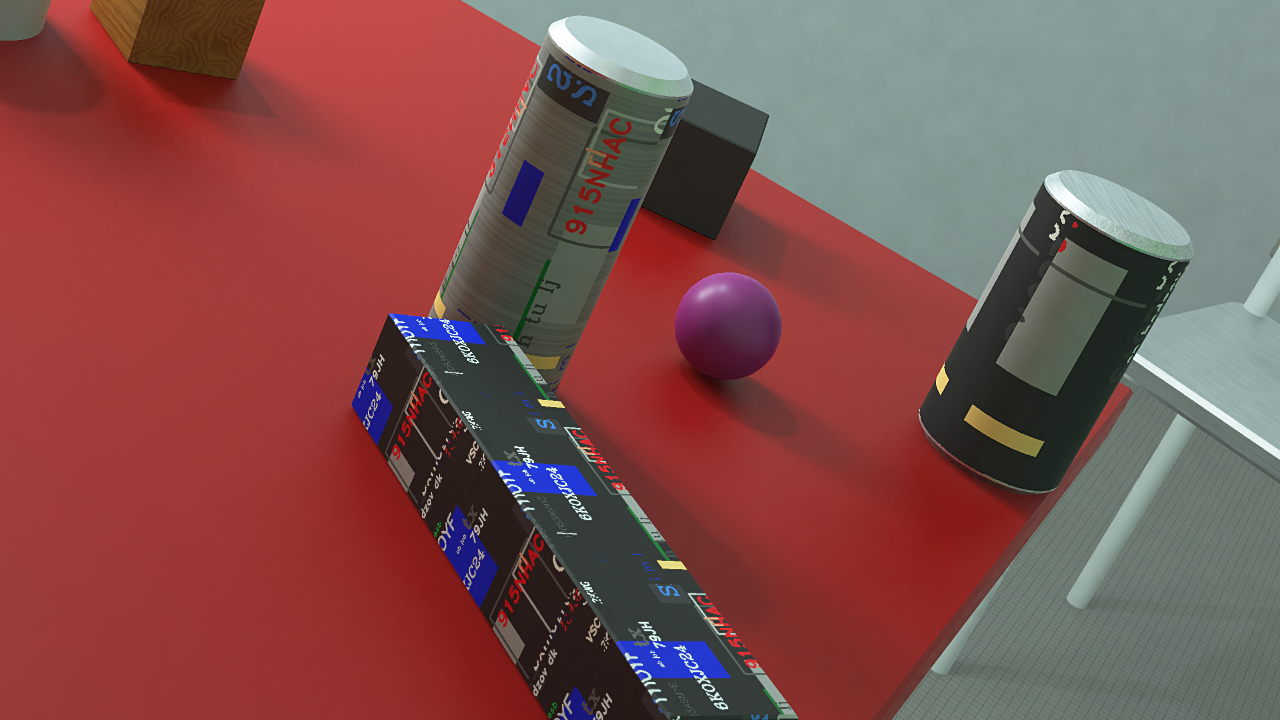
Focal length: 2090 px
In the real world, the longest dimension of the can at x=565, y=187 is about 4.4 in.
The real-world width of the can at x=565, y=187 is close to 2.0 in.
From the lens, the ball is about 32.0 in away.
The real-world width of the ball is close to 1.6 in.
